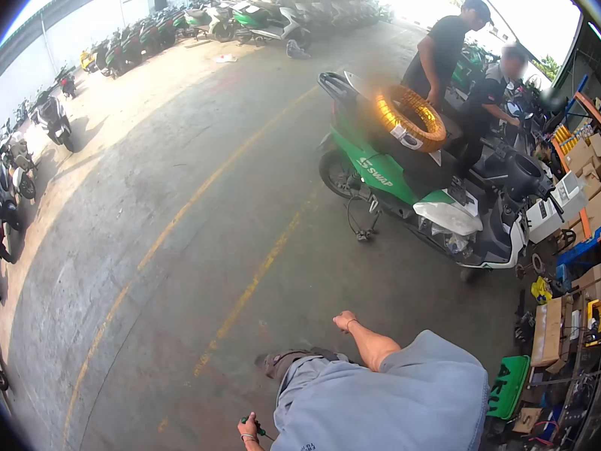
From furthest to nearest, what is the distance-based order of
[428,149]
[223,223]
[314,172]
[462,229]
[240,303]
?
[314,172] > [223,223] > [240,303] > [462,229] > [428,149]

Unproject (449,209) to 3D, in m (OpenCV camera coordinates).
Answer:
(0.861, -0.092, 1.145)

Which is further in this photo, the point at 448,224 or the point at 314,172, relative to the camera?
the point at 314,172

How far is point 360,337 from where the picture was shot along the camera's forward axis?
552 mm

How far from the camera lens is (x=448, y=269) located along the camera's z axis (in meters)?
1.43

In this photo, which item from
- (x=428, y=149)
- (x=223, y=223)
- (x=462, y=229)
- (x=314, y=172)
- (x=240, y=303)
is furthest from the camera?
(x=314, y=172)

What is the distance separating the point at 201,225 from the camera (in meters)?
1.66

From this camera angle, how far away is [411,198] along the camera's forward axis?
3.956 feet

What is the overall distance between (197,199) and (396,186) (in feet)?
4.90

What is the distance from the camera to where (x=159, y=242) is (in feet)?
5.29

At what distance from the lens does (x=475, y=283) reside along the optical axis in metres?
1.40

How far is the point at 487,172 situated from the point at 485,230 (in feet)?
4.14

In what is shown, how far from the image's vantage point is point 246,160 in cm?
202.2

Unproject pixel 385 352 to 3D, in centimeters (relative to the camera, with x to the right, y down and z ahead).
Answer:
(17.5, 26.5, 40.8)

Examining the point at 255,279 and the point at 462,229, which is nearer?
the point at 462,229

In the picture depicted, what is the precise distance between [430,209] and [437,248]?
35.1 centimetres

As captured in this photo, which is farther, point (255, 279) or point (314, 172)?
point (314, 172)

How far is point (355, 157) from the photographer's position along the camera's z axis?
3.890 ft

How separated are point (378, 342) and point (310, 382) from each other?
0.581ft

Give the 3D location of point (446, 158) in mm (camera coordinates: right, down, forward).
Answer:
(812, -373, 1068)

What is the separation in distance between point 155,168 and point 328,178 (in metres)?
1.62

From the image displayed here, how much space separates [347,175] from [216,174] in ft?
3.81

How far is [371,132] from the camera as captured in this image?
1.08 metres
